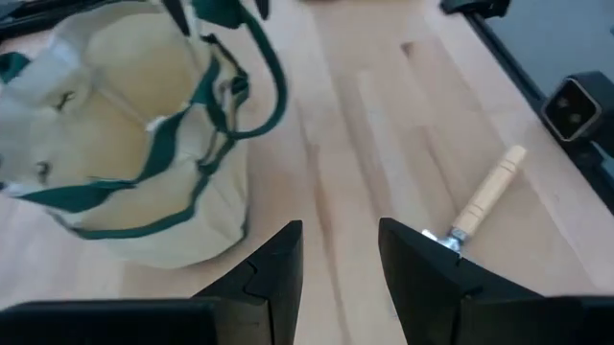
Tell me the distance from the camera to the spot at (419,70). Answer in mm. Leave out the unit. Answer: 365
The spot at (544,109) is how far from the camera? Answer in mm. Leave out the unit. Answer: 291
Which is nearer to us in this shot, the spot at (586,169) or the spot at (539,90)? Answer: spot at (586,169)
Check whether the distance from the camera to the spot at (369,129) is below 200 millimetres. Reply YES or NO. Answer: NO
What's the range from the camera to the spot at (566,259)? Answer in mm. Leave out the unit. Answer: 237
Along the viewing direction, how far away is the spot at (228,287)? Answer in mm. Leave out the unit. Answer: 62
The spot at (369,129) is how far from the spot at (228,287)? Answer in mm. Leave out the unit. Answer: 288
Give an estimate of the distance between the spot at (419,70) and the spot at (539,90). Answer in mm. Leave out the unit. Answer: 124
